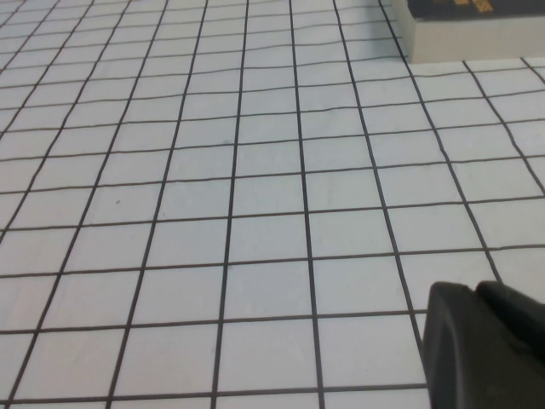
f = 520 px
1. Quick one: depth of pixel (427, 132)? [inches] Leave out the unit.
15.1
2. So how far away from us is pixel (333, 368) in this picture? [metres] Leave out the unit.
0.247
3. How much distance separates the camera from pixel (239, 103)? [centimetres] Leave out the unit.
44.8
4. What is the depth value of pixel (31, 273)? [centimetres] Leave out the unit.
32.7
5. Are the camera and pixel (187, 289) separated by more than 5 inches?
Yep.
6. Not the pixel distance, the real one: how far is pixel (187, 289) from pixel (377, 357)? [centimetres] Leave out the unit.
11.4
